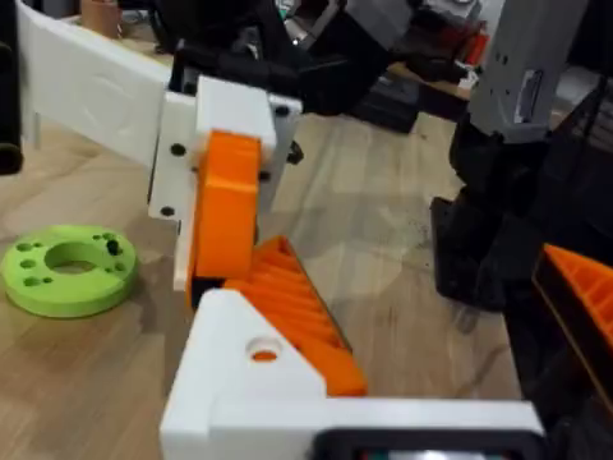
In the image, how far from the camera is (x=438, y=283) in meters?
0.442

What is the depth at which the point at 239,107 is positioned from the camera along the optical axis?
0.186 m

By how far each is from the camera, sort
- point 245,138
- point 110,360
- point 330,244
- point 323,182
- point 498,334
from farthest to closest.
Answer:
point 323,182 > point 330,244 > point 498,334 > point 110,360 > point 245,138

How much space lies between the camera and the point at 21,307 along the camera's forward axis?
0.318 m

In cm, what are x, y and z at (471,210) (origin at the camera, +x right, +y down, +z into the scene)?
(16.6, -2.0, 46.1)

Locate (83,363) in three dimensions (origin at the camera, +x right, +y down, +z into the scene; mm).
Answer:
(-139, 83, 294)

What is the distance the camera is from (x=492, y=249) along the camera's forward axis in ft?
1.547

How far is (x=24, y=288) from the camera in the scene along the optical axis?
1.010 feet

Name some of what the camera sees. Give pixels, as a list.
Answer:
- green ring [69,267]

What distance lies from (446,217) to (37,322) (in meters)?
0.392

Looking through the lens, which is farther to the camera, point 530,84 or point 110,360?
point 530,84

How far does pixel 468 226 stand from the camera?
0.466 m

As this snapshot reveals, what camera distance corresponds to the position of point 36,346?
29.6cm

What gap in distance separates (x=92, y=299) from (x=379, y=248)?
27.6cm

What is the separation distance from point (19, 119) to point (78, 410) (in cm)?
16.6

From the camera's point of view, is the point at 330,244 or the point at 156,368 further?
the point at 330,244

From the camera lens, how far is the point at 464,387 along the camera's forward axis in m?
0.350

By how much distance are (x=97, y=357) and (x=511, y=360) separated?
0.319 metres
